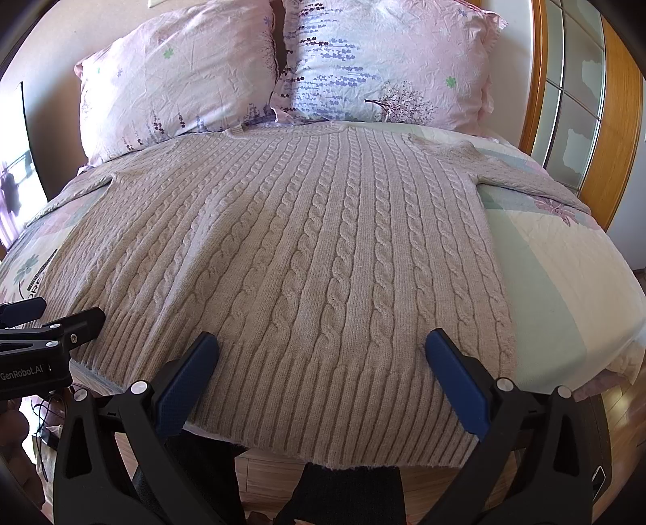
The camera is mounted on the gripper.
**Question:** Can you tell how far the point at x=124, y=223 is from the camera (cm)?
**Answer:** The camera is 17.9 centimeters from the point at x=124, y=223.

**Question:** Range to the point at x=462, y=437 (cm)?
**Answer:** Maybe 7.4 centimeters.

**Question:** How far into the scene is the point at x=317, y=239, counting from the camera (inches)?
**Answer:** I'd estimate 6.4 inches.

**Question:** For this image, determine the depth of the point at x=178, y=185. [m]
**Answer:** About 0.234 meters.

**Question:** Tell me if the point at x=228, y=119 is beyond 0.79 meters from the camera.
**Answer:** Nope

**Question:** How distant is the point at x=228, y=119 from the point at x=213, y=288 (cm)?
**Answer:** Best guess: 42.1 centimeters.

